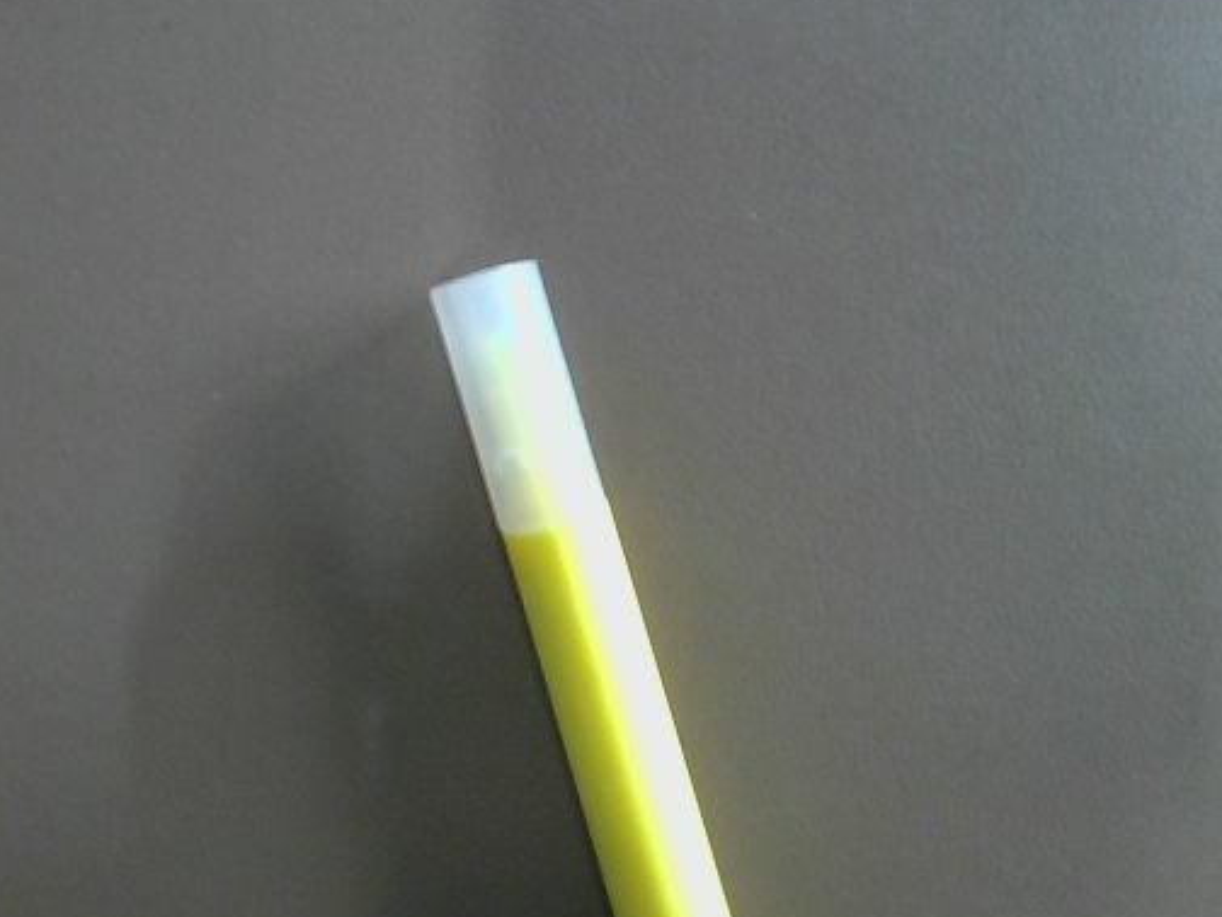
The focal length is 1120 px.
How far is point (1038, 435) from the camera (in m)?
0.164
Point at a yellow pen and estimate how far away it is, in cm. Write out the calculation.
Position in the image: (493, 311)
Edges: (532, 633), (637, 602)
Apparent size = √((637 - 532)² + (633 - 602)²) = 109 px
Physical size ≈ 1.5 cm
Depth = focal length · physical size / apparent size = 1120 · 1.5 / 109 = 15.4 cm
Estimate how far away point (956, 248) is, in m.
0.163
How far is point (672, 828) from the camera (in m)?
0.152
